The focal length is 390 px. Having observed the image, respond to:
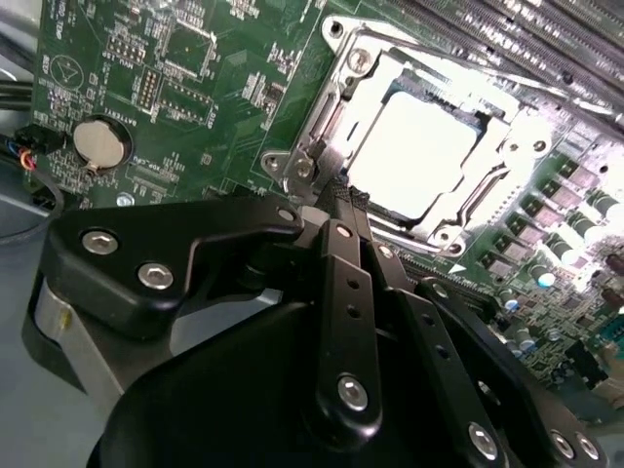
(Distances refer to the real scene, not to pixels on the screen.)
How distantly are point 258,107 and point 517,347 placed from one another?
0.589ft

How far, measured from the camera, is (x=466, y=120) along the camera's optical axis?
0.15 meters

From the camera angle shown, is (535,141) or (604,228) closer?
(535,141)

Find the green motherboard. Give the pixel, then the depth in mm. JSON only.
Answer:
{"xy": [196, 88], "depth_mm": 148}

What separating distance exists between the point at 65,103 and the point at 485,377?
0.17 meters

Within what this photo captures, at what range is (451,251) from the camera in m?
0.18

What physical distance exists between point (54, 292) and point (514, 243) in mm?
173

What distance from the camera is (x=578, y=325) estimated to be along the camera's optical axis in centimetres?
20.6

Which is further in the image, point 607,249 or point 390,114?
point 607,249

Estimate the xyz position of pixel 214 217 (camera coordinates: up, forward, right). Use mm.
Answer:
(4, 96, -24)

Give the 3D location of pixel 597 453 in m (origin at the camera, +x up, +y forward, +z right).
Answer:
(-0.046, 0.079, 0.059)

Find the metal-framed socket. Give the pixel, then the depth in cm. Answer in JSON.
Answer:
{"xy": [322, 136], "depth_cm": 15.0}

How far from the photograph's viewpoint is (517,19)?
13.1 centimetres

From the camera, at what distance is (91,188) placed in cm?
17.1

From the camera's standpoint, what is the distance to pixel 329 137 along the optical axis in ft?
0.49

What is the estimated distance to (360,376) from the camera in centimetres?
6.6

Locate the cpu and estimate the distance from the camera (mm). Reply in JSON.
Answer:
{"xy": [421, 146], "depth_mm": 149}

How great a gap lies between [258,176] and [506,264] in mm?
120

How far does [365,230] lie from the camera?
133mm

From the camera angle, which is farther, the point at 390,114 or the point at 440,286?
the point at 390,114
